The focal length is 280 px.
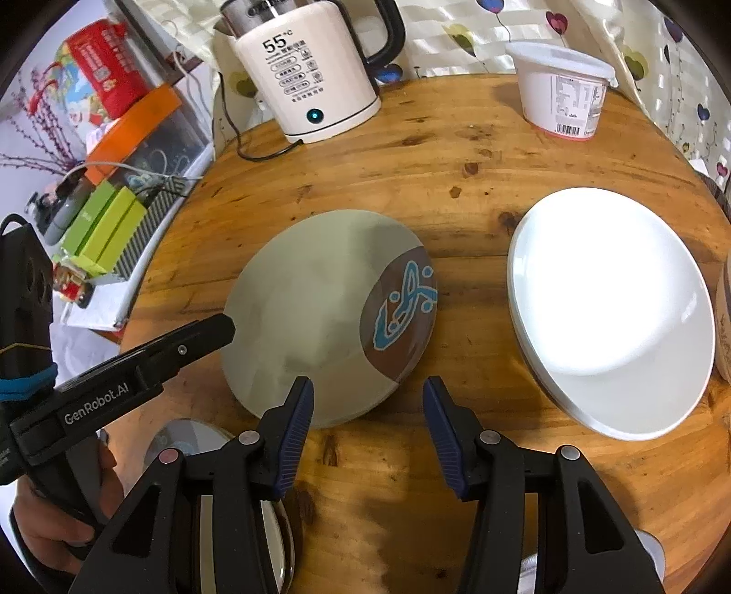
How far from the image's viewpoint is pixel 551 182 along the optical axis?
17.2 centimetres

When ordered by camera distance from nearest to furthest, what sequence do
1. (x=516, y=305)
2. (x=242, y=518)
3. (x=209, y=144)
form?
(x=242, y=518) → (x=516, y=305) → (x=209, y=144)

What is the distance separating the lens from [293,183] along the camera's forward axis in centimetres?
27.1

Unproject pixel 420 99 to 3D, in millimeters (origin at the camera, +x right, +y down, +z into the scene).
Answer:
(74, -280, 292)

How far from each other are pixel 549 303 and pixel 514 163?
0.168 meters

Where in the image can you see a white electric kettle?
(306, 69)

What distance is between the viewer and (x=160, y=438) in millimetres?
154

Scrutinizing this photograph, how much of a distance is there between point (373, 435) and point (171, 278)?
0.967 ft

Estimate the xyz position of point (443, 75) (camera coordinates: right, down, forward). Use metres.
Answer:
(0.127, -0.381, 0.324)

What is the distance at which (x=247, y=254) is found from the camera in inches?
9.45

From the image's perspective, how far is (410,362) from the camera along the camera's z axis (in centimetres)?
13.0

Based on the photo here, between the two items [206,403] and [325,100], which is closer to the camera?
[206,403]

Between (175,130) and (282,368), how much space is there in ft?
2.076

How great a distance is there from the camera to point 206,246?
0.907 feet

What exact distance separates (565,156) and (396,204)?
0.171 metres

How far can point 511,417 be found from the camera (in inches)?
4.74

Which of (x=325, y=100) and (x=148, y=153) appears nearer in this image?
(x=325, y=100)

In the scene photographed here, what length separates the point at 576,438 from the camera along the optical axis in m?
0.102

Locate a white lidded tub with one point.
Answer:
(562,92)
